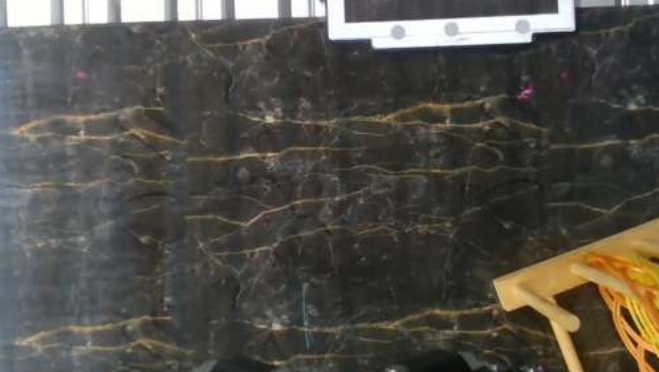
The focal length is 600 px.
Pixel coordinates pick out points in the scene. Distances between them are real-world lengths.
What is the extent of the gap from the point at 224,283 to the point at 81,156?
0.439 feet

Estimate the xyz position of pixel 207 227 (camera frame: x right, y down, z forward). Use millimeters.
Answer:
(-86, 30, 426)

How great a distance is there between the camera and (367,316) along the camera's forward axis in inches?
16.68

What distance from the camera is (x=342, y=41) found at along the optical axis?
0.425 metres

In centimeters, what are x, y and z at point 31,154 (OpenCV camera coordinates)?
(-20.8, -2.2, 42.8)

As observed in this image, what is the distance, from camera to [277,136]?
0.425 m

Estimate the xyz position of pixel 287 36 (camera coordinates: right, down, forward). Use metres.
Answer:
(-0.030, -0.105, 0.426)

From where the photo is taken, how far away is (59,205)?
42.7 centimetres

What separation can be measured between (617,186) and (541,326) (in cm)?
11.3

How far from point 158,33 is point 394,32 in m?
0.166

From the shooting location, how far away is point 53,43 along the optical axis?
0.429 metres

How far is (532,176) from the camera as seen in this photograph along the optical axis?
0.422m

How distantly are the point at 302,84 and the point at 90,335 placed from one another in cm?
23.0

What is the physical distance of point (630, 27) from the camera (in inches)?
16.60

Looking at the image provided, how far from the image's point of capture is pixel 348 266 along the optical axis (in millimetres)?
424

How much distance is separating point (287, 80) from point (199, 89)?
0.203 feet

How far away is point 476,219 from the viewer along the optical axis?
423 millimetres

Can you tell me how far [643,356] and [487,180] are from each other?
6.35 inches
